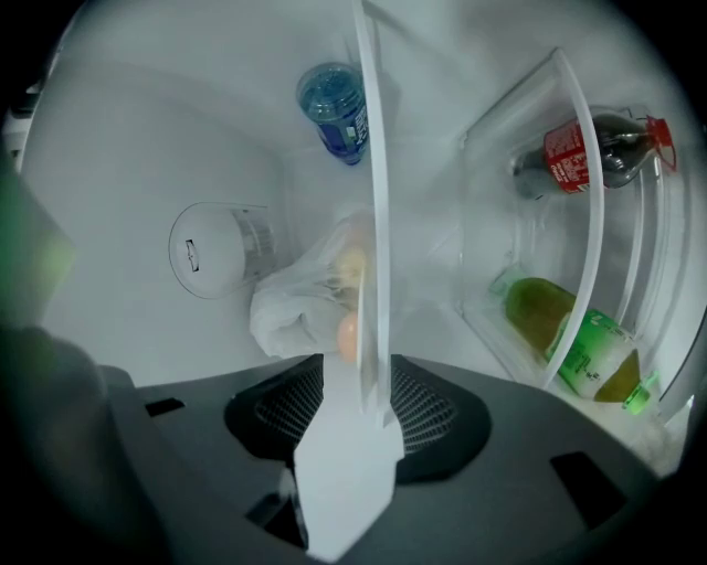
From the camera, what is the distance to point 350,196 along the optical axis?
33.5 cm

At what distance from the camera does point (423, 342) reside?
0.290 metres

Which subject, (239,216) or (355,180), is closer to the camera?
(239,216)

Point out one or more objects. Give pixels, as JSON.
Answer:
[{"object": "plate", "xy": [344, 486]}]

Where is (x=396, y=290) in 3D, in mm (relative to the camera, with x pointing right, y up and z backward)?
(104, -27, -391)

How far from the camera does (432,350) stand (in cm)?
26.8

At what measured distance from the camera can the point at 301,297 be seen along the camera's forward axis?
230mm

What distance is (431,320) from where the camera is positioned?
35.4cm

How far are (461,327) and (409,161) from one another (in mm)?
368

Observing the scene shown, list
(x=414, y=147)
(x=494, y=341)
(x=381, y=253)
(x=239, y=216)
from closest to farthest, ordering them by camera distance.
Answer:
(x=381, y=253)
(x=239, y=216)
(x=494, y=341)
(x=414, y=147)

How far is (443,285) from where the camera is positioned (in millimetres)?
369

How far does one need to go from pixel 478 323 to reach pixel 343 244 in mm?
330

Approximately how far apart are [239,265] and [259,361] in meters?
0.160

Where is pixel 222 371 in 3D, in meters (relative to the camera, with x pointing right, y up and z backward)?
(-0.176, -0.125, -0.174)

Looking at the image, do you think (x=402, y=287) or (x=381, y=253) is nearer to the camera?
(x=381, y=253)

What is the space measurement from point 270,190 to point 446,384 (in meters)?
0.378

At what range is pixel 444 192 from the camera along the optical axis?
309 millimetres

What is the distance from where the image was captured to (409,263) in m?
0.367
